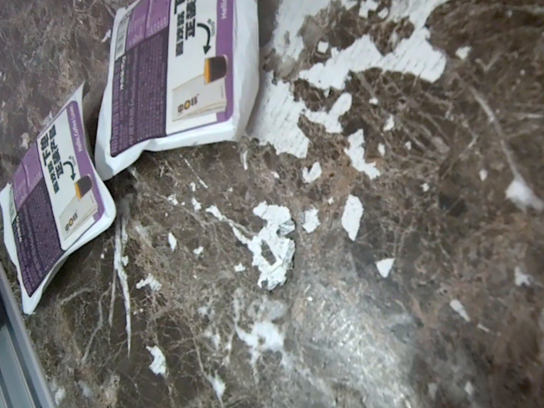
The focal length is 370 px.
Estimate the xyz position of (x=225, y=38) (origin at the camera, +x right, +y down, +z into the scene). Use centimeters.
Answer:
(-1.7, -6.6, 17.5)

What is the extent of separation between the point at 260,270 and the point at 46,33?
26.9 centimetres

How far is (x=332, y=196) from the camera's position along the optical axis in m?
0.14

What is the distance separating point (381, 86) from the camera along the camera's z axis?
0.14 m

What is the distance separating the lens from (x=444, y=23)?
12.4 centimetres

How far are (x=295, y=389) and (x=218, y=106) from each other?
115mm

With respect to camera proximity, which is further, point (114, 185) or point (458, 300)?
point (114, 185)

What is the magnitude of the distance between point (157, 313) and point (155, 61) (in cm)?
11.7

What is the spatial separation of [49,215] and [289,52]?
179 mm

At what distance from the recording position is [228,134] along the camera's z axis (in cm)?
17.0

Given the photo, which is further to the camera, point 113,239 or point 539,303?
point 113,239

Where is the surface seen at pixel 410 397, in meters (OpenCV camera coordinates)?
(0.046, 0.060, 0.114)

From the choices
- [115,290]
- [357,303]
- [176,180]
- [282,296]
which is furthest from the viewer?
[115,290]

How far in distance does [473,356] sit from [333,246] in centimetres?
6.1

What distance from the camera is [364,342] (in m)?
0.13

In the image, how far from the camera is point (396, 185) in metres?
0.13

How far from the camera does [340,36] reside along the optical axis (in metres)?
0.15

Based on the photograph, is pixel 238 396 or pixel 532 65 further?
pixel 238 396

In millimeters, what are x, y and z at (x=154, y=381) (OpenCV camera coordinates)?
(-56, 84, 200)

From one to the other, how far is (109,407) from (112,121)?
0.14 m

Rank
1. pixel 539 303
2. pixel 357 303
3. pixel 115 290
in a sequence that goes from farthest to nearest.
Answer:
pixel 115 290
pixel 357 303
pixel 539 303

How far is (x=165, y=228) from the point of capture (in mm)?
210

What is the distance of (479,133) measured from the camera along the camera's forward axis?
11.1 centimetres
